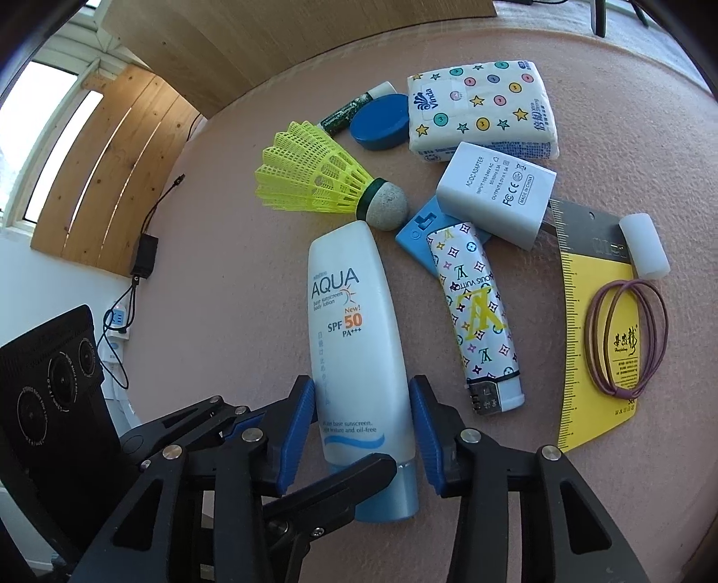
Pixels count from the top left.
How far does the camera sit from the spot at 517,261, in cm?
11.2 cm

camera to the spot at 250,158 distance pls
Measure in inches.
9.9 in

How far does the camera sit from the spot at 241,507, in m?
0.049 m

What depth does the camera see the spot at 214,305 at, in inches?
8.9 in

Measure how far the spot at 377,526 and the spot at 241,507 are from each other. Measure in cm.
10.7 cm

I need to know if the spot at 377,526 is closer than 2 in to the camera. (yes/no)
No

